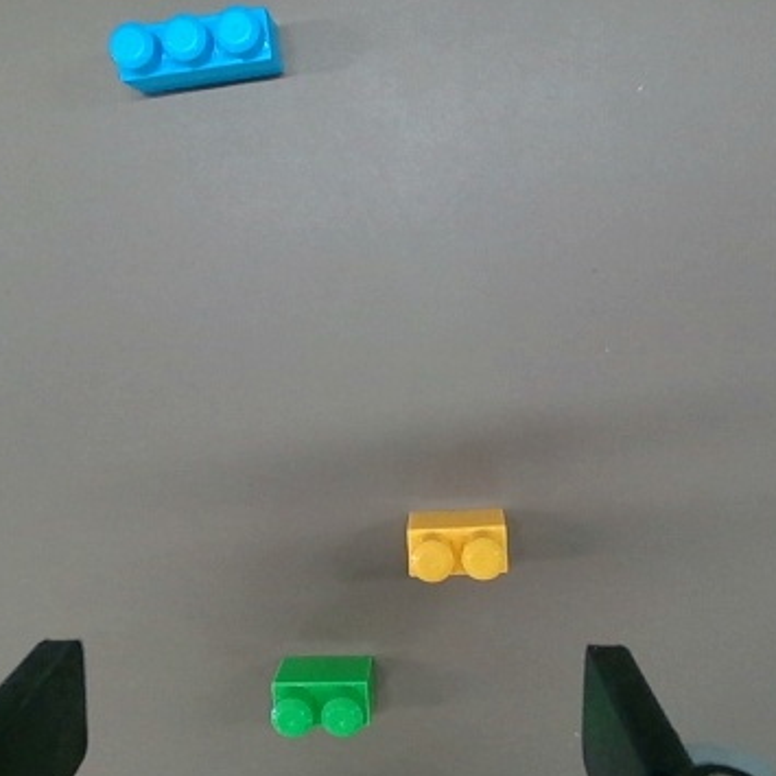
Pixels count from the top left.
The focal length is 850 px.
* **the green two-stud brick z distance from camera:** 538 millimetres
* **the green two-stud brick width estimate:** 66 millimetres
